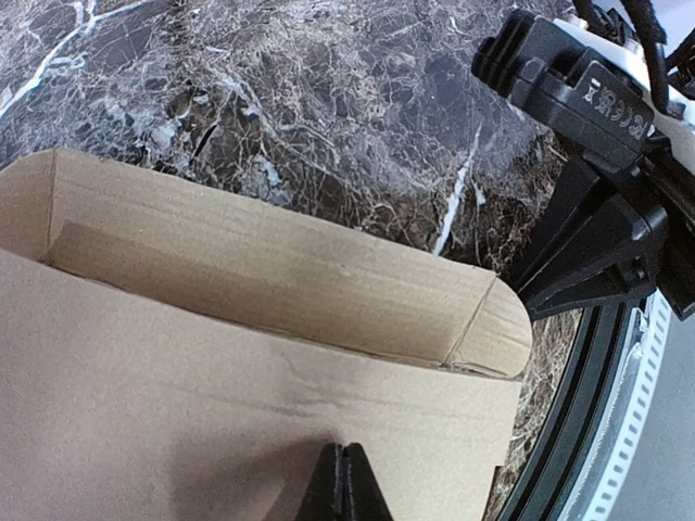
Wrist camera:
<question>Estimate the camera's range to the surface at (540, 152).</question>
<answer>Around 0.207 metres</answer>
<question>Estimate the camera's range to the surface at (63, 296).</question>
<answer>Around 0.080 metres</answer>
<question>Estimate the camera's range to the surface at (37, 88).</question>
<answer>Around 0.127 metres</answer>
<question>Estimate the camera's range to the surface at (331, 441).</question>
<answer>Around 0.094 metres</answer>
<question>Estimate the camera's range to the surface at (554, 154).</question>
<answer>Around 0.211 metres</answer>
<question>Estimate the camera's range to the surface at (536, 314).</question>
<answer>Around 0.158 metres</answer>
